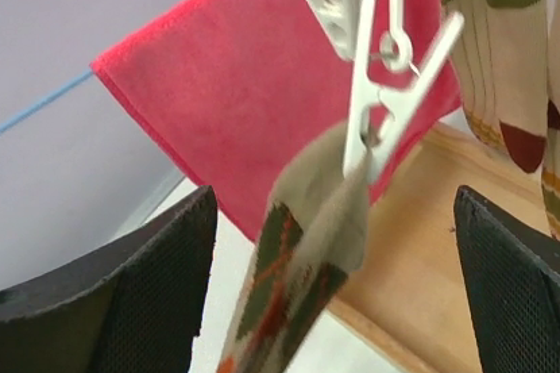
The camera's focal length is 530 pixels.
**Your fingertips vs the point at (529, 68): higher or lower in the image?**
lower

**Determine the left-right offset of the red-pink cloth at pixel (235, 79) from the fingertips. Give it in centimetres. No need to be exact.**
left: 7

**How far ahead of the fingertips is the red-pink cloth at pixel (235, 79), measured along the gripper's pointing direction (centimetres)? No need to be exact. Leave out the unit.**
17

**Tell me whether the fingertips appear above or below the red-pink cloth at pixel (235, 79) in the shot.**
below

